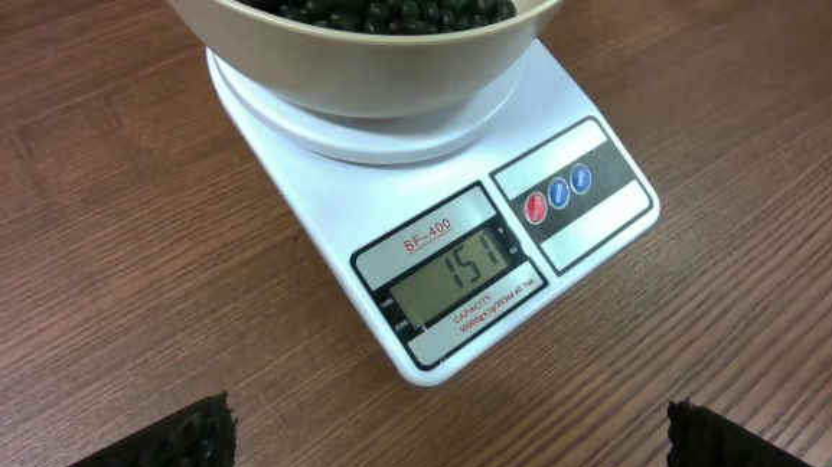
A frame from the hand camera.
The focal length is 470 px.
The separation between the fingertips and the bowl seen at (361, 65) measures one hundred millimetres.
